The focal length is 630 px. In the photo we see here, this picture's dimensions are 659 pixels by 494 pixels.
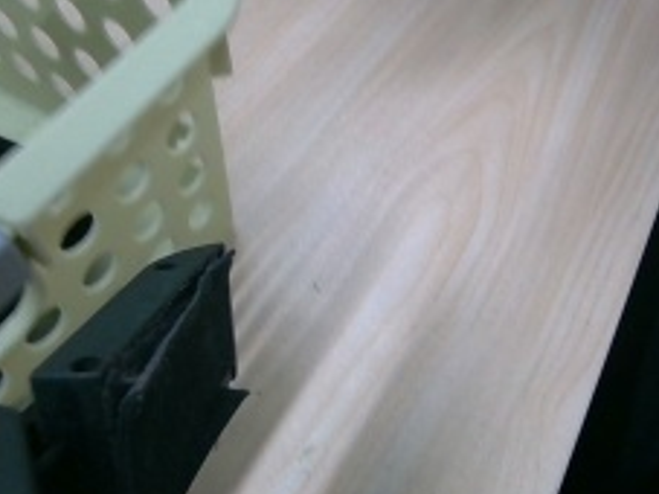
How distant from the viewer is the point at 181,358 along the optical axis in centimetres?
8.0

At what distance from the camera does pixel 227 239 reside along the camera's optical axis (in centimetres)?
18.7

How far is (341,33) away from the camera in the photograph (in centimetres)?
23.7

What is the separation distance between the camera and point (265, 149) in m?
0.206

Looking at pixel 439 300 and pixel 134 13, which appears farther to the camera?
pixel 439 300

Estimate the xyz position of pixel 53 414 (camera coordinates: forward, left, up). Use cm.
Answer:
(6.8, 2.7, -1.7)

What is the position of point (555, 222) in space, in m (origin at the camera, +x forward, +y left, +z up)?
(0.192, -0.072, 0.008)

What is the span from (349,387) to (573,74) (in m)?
0.148

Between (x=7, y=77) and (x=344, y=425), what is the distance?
148mm

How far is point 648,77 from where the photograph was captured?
0.227 m

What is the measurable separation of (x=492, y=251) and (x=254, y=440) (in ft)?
0.282

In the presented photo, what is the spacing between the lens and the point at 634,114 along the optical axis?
21.7cm

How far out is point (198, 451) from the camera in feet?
0.281

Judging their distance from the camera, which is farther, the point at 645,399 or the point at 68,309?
the point at 645,399

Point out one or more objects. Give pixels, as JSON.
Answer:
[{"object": "basket", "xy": [91, 71]}]

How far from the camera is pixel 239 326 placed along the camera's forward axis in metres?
0.174

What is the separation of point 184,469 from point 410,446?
0.087 meters

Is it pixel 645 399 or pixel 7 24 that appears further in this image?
pixel 645 399
